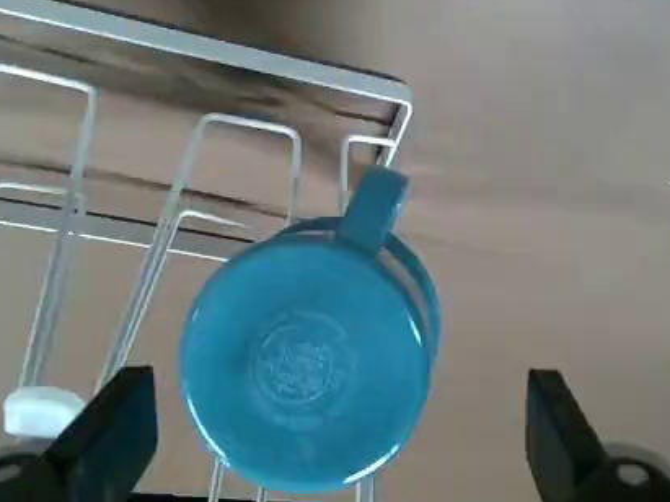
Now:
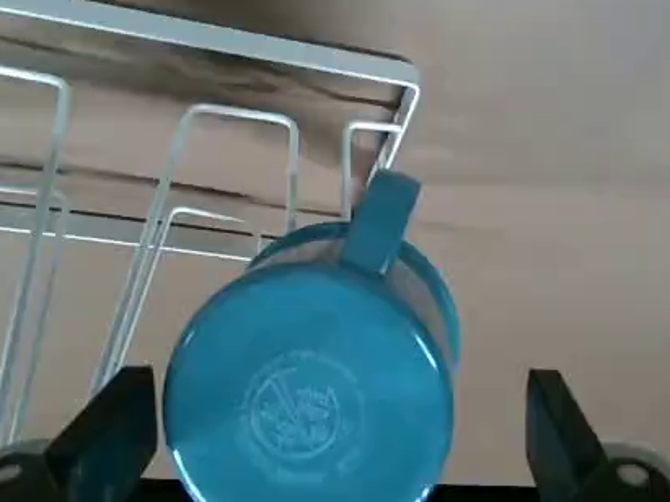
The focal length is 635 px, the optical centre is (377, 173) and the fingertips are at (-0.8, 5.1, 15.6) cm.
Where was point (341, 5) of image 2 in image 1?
[343, 29]
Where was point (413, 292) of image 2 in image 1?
[398, 270]
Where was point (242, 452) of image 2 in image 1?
[246, 395]
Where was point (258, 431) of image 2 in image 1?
[261, 379]
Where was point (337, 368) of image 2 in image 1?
[331, 326]
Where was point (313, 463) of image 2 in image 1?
[307, 409]
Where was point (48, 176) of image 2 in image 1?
[71, 178]
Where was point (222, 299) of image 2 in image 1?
[234, 261]
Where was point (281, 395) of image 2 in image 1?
[282, 348]
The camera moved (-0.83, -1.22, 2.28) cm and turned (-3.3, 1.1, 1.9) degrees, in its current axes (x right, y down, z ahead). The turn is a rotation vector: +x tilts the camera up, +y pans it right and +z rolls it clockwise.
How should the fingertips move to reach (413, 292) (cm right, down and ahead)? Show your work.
In image 1: (398, 270)
Lens distortion: small
Without the rotation = (398, 270) rotated by (3.3, -1.1, -1.9) degrees = (388, 232)
Parallax in y = 232 - 292 = -60 px
Pixels from centre = 232 - 173 = 59 px
Depth = (focal length · move down - pixels from centre · move ahead) / parallax = (635 · (-1.22) - 59 · 2.28) / (-60) = (-774.7 - 134.52) / (-60) = -909.22 / (-60) = 15.2 cm
Right of the camera = (x - centre x) · depth / focal length = (413 - 377) · 15.2 / 635 = 0.9 cm
Down from the camera = (y - centre y) · depth / focal length = (292 - 173) · 15.2 / 635 = 2.8 cm
Offset = (right, down, depth) - fingertips = (0.9, 2.8, 15.2) - (-0.8, 5.1, 15.6) = (1.7, -2.3, -0.4) cm
If I closed now, would that point be between the fingertips? no
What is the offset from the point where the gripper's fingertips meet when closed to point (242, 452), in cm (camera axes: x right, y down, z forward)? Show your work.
In image 1: (246, 395)
Lens distortion: small
Without the rotation = (246, 395) rotated by (3.3, -1.1, -1.9) degrees = (243, 360)
Parallax in y = 360 - 452 = -92 px
Pixels from centre = 360 - 173 = 187 px
Depth = (focal length · move down - pixels from centre · move ahead) / parallax = (635 · (-1.22) - 187 · 2.28) / (-92) = (-774.7 - 426.36) / (-92) = -1201.06 / (-92) = 13.1 cm
Right of the camera = (x - centre x) · depth / focal length = (242 - 377) · 13.1 / 635 = -2.8 cm
Down from the camera = (y - centre y) · depth / focal length = (452 - 173) · 13.1 / 635 = 5.8 cm
Offset = (right, down, depth) - fingertips = (-2.8, 5.8, 13.1) - (-0.8, 5.1, 15.6) = (-2.0, 0.7, -2.5) cm
If I closed now, would that point be between the fingertips? maybe
